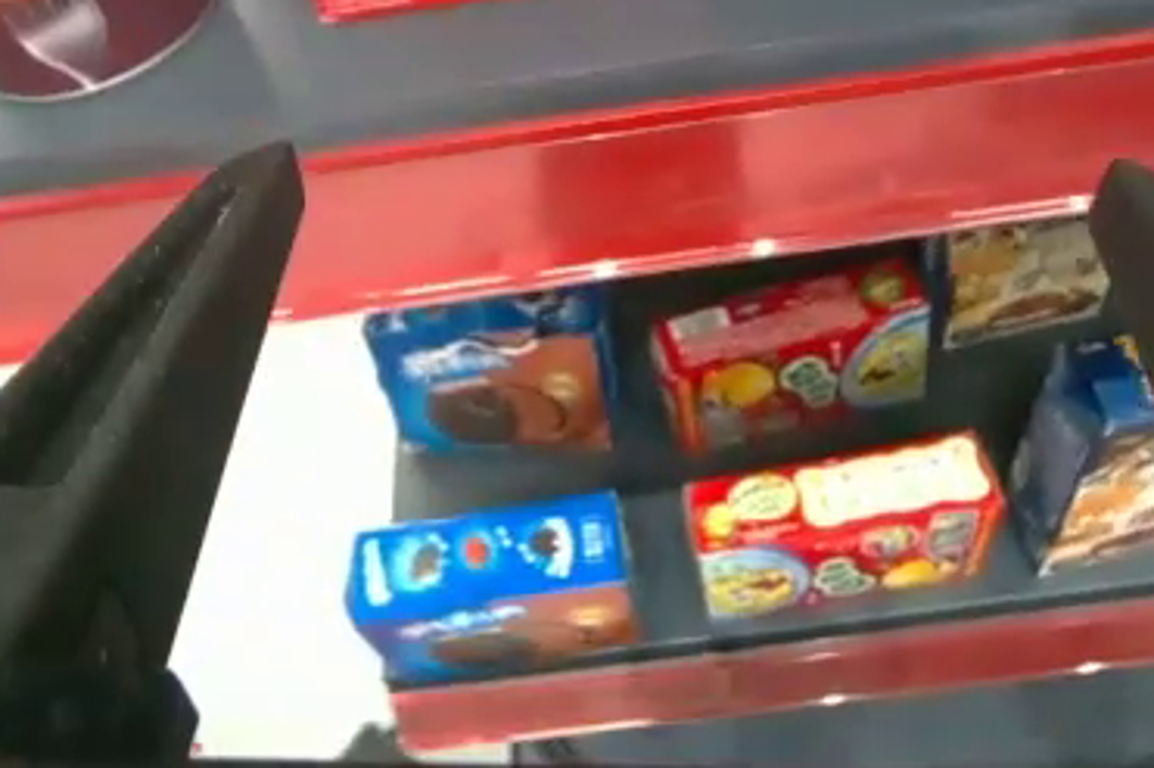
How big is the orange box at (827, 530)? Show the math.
Actual size: about 13.7 cm
Edge pixels: (696, 555), (1002, 498)
Apparent size = sqrt((1002 - 696)^2 + (555 - 498)^2) = 311 px
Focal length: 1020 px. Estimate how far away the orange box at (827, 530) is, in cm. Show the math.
Distance from the camera = focal length * actual size / apparent size = 1020 * 13.7 / 311 = 44.9 cm
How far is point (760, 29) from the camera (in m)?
0.213
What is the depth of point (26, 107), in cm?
22.3
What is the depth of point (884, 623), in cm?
48.1
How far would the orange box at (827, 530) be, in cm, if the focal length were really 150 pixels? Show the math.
Distance from the camera = focal length * actual size / apparent size = 150 * 13.7 / 311 = 6.6 cm
